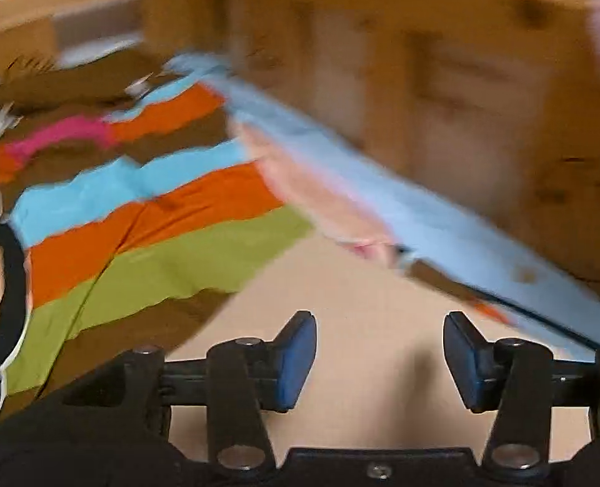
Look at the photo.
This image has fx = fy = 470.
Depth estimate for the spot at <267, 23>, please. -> 56.5 centimeters
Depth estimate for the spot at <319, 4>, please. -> 46.4 centimeters
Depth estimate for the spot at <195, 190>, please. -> 44.5 centimeters
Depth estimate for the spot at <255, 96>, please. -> 62.3 centimeters
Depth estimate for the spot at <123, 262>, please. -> 38.3 centimeters
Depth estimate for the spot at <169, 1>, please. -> 70.6 centimeters
